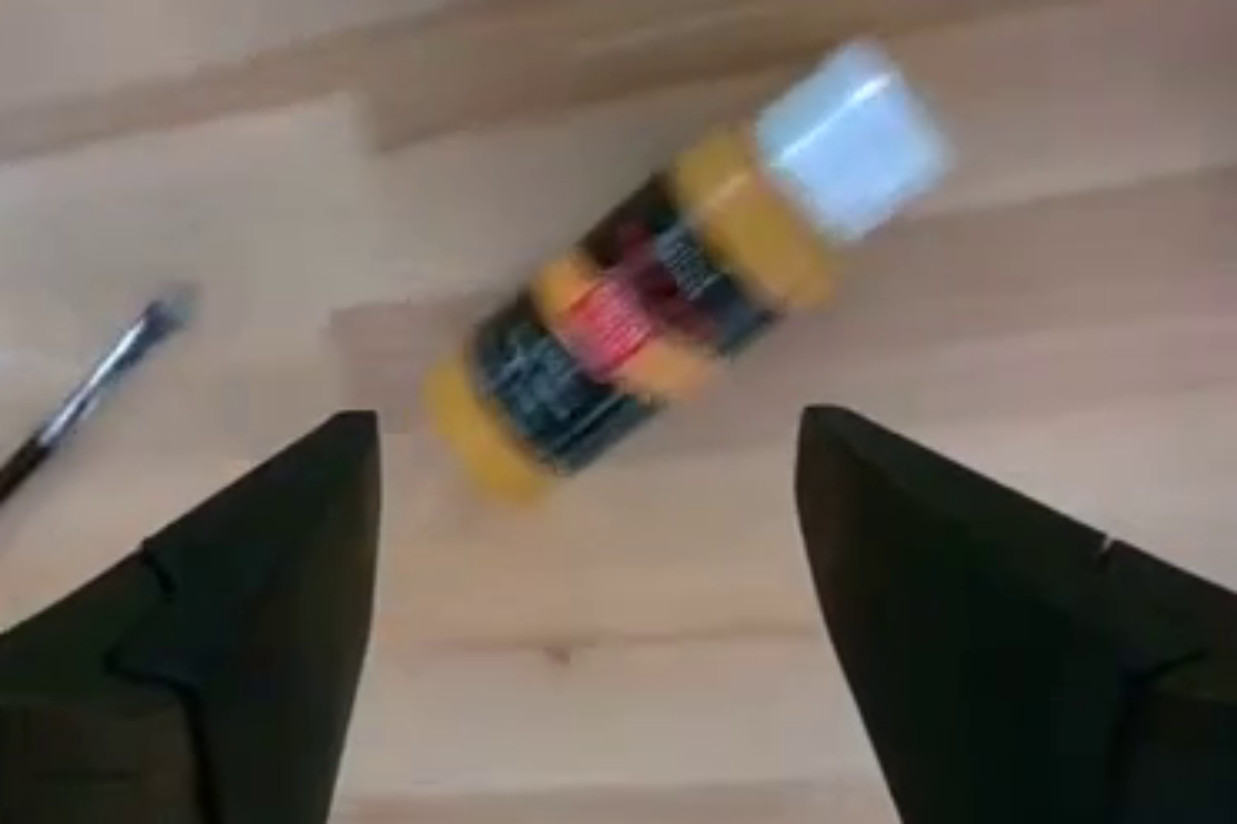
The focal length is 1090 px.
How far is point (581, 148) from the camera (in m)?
0.20
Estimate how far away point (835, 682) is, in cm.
24.1
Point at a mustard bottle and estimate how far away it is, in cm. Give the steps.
Pixel: (705, 258)
Endpoints: (451, 442), (920, 105)
Size in the image = sqrt((920 - 451)**2 + (442 - 105)**2) = 578 px
Actual size ~ 9.7 cm
Depth = focal length * actual size / size in the image = 1090 * 9.7 / 578 = 18.3 cm
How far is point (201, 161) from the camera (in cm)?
21.9
